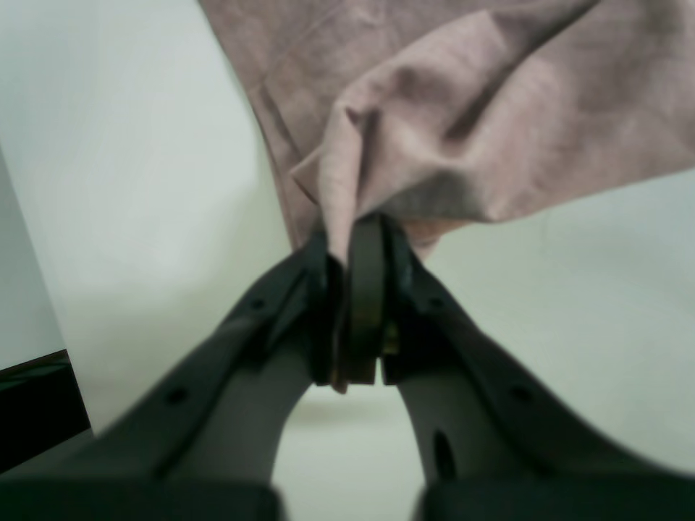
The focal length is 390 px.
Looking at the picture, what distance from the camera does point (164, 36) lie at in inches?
8.94

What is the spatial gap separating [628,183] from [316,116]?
0.131m

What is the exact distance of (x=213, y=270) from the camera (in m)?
0.233

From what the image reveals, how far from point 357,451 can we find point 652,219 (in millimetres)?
176

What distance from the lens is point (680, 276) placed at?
0.456 feet

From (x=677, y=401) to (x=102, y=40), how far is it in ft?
1.175

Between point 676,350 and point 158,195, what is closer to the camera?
point 676,350

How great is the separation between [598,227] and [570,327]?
0.137 feet

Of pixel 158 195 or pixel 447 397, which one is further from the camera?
pixel 158 195

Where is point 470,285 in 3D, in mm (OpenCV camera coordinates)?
(55, 11, 173)

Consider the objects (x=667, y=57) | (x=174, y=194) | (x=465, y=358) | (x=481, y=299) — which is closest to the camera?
(x=465, y=358)

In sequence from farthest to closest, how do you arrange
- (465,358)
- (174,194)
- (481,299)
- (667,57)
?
1. (174,194)
2. (481,299)
3. (667,57)
4. (465,358)

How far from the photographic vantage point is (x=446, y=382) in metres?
0.074

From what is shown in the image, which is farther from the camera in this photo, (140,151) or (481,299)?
(140,151)

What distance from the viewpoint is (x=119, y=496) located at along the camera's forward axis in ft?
0.132

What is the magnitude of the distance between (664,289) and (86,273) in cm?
33.2

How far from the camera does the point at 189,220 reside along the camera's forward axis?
23.4cm

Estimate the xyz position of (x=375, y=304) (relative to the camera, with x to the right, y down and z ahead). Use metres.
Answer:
(0.006, 0.010, 0.089)

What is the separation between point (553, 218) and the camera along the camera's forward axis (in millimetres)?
154

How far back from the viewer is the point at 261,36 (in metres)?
0.200

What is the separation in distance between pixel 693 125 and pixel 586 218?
0.042 m

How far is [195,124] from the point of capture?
0.735 ft

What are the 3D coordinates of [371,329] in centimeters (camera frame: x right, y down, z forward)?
(0.5, 1.6, 9.1)
